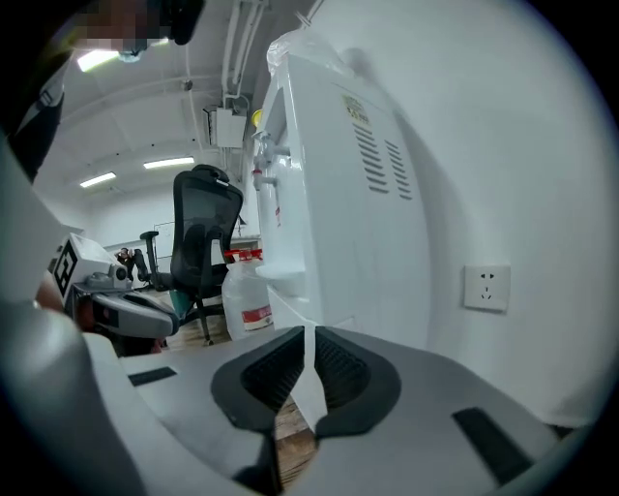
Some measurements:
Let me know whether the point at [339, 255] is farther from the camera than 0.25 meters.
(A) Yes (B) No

B

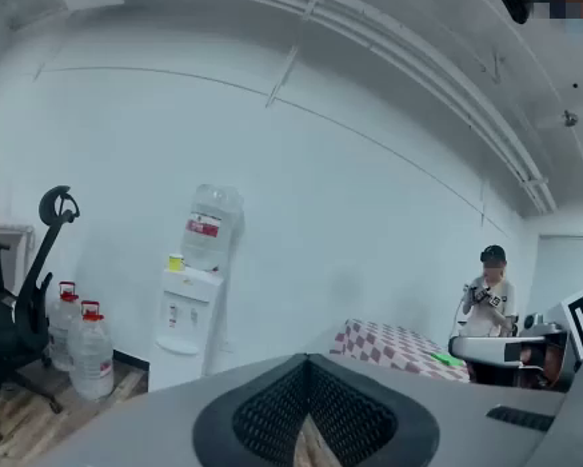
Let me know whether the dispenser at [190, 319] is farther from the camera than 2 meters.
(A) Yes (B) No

B

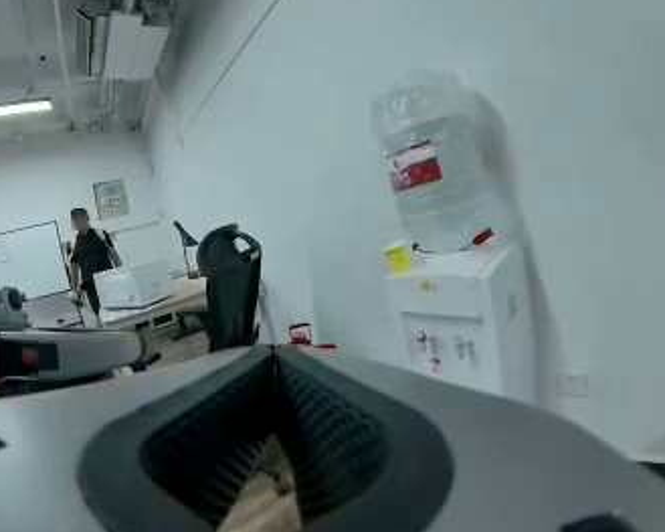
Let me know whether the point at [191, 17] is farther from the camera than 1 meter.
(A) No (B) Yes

B

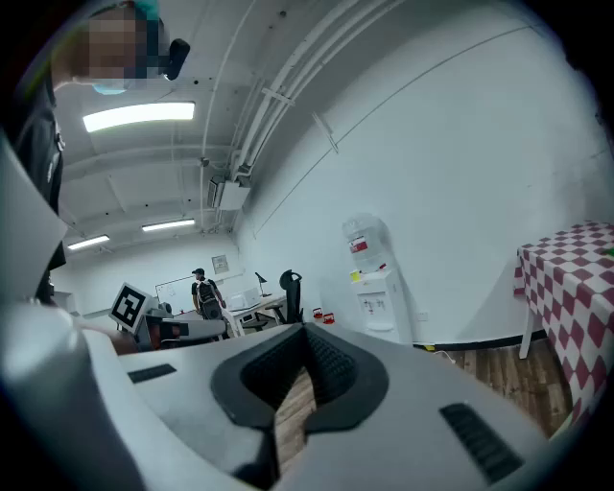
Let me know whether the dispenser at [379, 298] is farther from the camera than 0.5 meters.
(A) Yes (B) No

A

